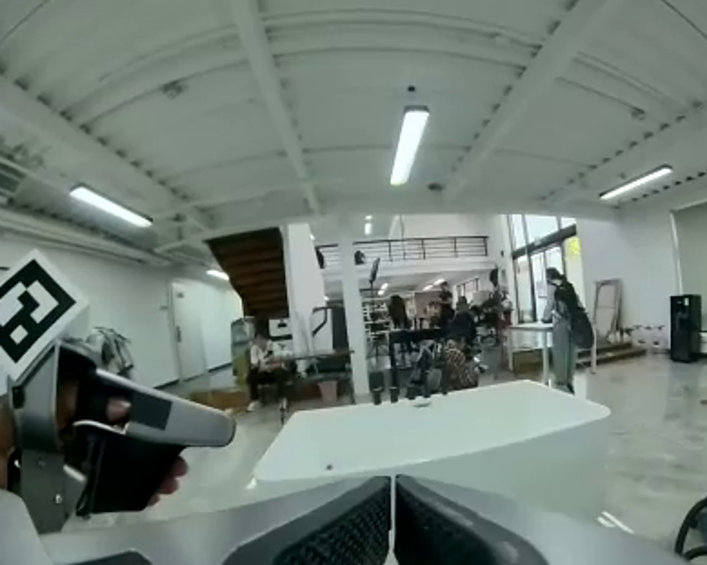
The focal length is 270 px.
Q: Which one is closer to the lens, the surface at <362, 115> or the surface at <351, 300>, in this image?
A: The nearer one is the surface at <362, 115>.
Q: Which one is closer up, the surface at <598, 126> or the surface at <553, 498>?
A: That's the surface at <553, 498>.
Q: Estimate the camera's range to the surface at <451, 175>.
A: Somewhere near 3.72 m.
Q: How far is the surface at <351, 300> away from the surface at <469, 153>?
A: I'd say 2.55 m.
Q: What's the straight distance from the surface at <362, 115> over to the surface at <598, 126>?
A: Close to 2.58 m.
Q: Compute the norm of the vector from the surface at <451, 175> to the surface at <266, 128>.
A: It comes to 2.45 m.
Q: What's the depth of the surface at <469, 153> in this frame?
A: It's 3.09 m away.
